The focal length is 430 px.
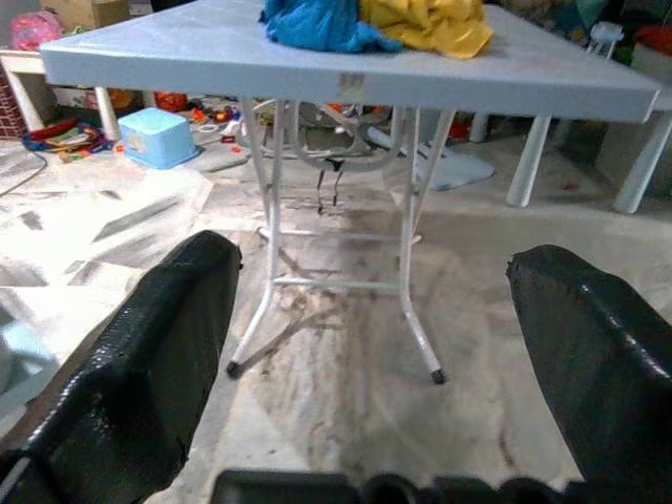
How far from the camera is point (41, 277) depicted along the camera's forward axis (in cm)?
125.6

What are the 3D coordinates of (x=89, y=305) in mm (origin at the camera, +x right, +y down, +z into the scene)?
(-675, 158, 1172)

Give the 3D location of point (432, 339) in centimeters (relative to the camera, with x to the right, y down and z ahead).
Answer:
(25.3, 23.9, 110.7)

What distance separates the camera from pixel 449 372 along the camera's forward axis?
102.7 cm

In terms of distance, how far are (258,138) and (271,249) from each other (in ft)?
0.91

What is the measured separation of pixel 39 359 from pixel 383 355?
27.97 inches

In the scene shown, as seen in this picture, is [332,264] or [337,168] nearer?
[337,168]

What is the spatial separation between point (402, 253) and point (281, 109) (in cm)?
44.1

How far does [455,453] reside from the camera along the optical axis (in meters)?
0.87

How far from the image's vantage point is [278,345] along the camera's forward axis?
1.07m

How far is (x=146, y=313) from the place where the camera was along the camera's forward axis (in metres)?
0.07

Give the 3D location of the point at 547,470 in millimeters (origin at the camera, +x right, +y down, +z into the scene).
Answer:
(427, 448, 851)

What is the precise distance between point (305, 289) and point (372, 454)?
505 mm

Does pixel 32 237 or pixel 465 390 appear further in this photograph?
pixel 32 237

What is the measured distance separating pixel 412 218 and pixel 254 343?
1.647 feet

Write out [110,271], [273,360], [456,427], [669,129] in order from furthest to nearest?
[669,129] → [110,271] → [273,360] → [456,427]

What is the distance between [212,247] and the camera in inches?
3.44

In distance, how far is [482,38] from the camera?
58.1cm

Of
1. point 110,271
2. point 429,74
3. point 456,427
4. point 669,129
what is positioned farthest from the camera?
point 669,129

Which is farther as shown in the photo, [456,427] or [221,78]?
[456,427]

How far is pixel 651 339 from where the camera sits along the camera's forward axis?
64 mm

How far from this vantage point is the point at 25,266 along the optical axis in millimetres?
1293

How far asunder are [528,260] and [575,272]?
1.6 centimetres
